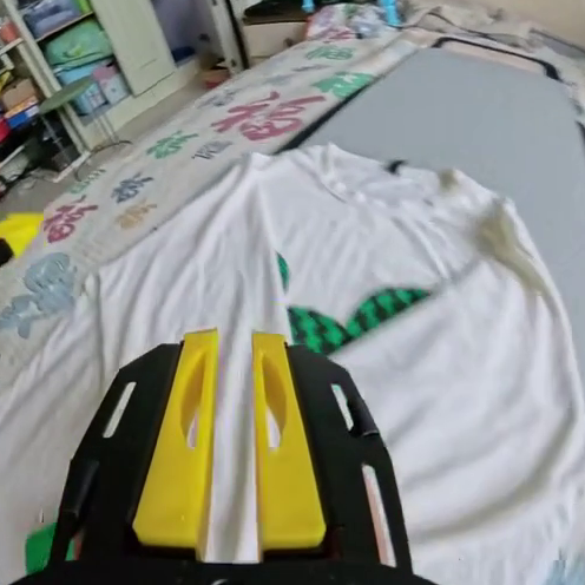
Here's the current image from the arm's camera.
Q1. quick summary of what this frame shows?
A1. A gripper is held over clothing spread out on a patterned surface, with a cluttered room behind it.

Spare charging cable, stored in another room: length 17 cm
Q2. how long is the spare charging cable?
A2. 17 cm

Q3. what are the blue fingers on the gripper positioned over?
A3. The gripper's fingers are yellow, not blue, and they're over the white garment.

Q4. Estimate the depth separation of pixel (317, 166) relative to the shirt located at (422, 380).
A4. ~235 mm

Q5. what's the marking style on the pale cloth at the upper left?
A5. Scattered multicolored character-like motifs

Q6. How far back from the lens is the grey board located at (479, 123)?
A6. ~617 mm

